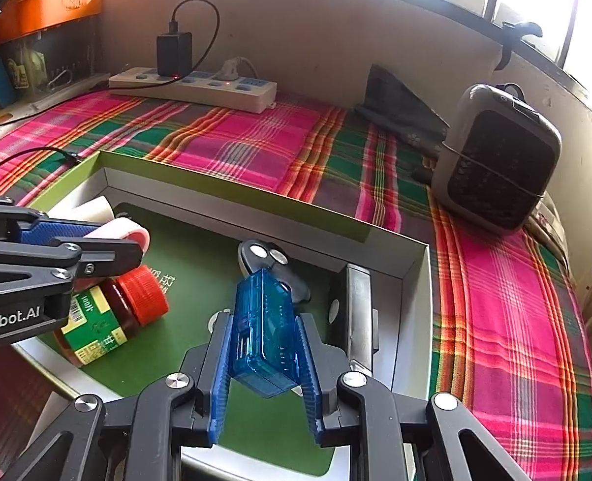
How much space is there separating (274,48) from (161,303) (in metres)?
0.418

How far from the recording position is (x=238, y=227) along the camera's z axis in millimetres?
195

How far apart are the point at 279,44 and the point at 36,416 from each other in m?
0.502

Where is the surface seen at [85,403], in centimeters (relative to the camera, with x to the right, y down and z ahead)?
(-5.3, 4.3, 5.6)

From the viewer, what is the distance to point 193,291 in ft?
0.531

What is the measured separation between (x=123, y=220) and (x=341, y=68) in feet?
1.264

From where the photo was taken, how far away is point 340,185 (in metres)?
0.261

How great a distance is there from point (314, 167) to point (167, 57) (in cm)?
28.4

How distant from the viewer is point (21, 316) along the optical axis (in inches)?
2.21

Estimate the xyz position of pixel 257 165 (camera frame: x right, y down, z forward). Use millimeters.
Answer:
(-34, -67, 264)

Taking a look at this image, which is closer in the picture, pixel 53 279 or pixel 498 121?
pixel 53 279

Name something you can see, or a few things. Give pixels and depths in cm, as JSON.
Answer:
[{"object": "small grey heater", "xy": [498, 157], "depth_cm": 22.4}, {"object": "red ribbed cap", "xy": [144, 296], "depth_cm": 12.7}, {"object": "translucent blue plastic case", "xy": [263, 329], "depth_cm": 10.1}]

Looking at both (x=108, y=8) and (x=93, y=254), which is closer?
(x=93, y=254)

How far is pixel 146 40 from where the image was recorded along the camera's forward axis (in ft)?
1.356

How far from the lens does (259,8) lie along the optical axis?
1.167 ft

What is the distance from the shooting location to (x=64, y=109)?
1.052 ft

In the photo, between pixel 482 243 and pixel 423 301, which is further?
pixel 482 243

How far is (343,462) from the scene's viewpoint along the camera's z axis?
0.112 meters
